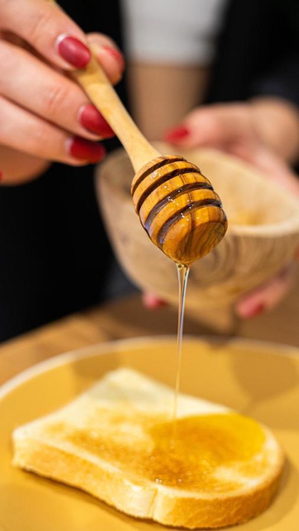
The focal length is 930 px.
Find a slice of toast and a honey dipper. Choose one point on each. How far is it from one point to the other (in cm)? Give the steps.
Slice of toast: at (155, 454), depth ≈ 40.8 cm
Honey dipper: at (160, 180), depth ≈ 35.4 cm
Offset in the image plane ≈ 11.5 cm
Depth offset = 40.8 − 35.4 = 5.4 cm
Straight-line distance = √(offset in the image plane² + depth offset²) = √(11.5² + 5.4²) = 12.7 cm
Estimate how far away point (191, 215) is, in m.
0.348
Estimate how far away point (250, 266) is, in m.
0.441
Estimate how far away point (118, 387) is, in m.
0.463
